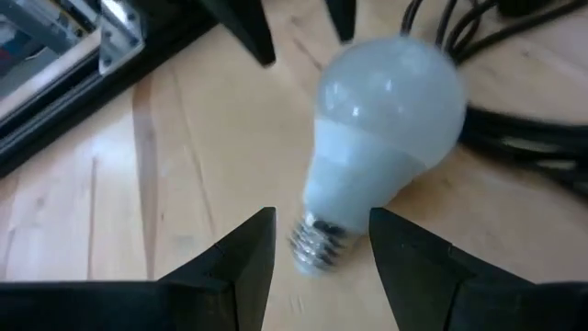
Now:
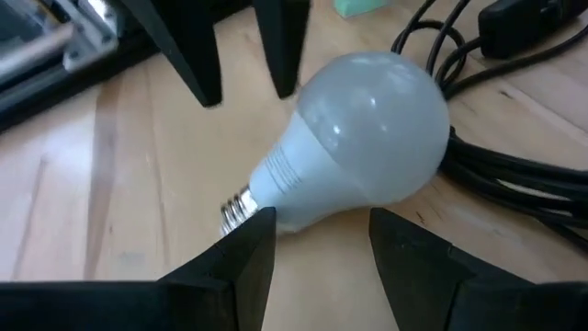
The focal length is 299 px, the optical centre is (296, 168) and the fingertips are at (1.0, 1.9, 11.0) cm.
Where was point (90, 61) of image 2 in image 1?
[121, 64]
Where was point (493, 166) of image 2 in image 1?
[506, 129]
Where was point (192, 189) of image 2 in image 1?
[230, 175]
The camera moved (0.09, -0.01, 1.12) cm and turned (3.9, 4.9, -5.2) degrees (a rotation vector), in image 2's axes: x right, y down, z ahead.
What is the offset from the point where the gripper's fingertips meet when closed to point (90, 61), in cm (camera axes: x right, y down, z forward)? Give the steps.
In image 1: (121, 64)
Lens distortion: small
Corrected for the turn = (121, 64) rotated by (-3.9, -4.9, 5.2) degrees = (99, 64)
Disparity in x = 99 - 90 = 9 px, too small to triangulate
Depth ≈ 24.7 cm
Right of the camera ≈ -17.3 cm
Down from the camera ≈ -9.0 cm
Offset = (right, down, depth) - fingertips = (-17.3, -9.0, 24.7) - (1.0, 1.9, 11.0) = (-18.3, -10.9, 13.7) cm
Between the fingers? no
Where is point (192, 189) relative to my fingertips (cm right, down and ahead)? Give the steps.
In image 1: (230, 175)
Lens distortion: small
Corrected for the turn = (230, 175) rotated by (-3.9, -4.9, 5.2) degrees = (201, 188)
Disparity in x = 201 - 192 = 9 px, too small to triangulate
Depth ≈ 16.3 cm
Right of the camera = (x - centre x) · depth / focal length = (192 - 296) · 16.3 / 299 = -5.7 cm
Down from the camera = (y - centre y) · depth / focal length = (189 - 168) · 16.3 / 299 = 1.1 cm
Offset = (right, down, depth) - fingertips = (-5.7, 1.1, 16.3) - (1.0, 1.9, 11.0) = (-6.7, -0.8, 5.3) cm
Between the fingers? no
